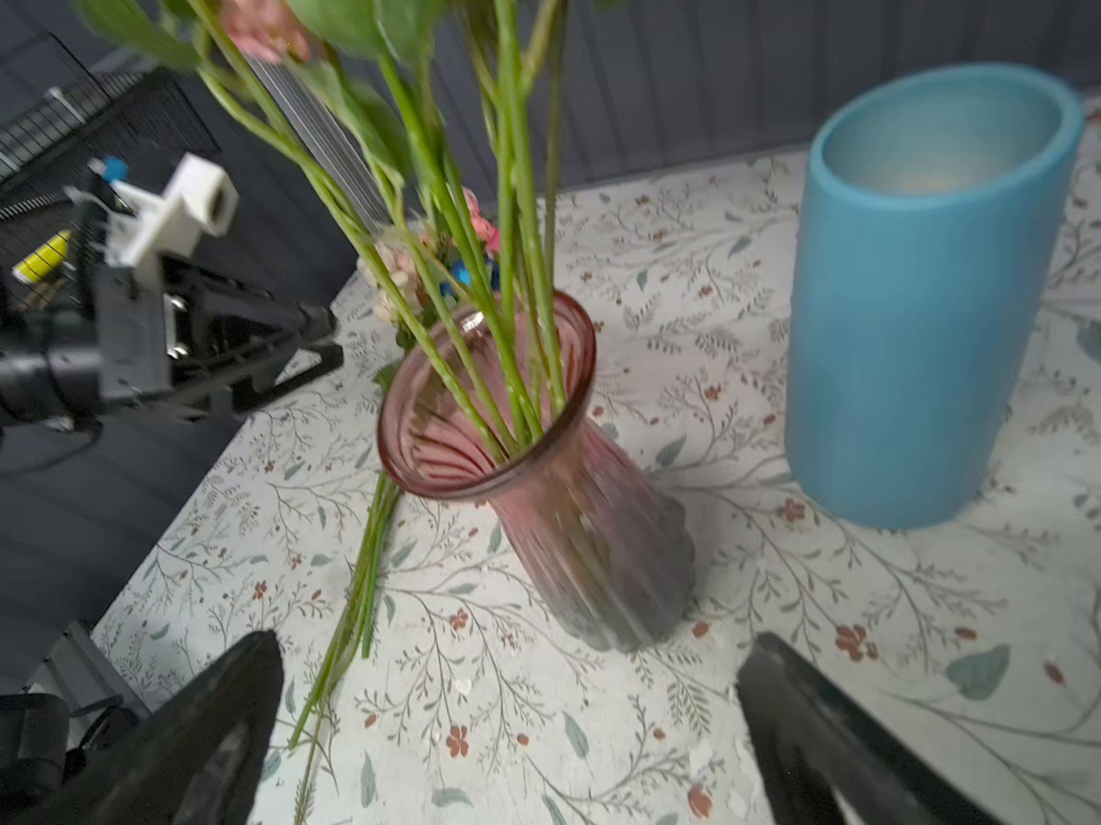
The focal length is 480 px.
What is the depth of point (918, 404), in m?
0.208
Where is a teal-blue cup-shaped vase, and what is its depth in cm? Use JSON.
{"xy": [944, 159], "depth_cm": 19.3}
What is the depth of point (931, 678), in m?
0.244
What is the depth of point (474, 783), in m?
0.308
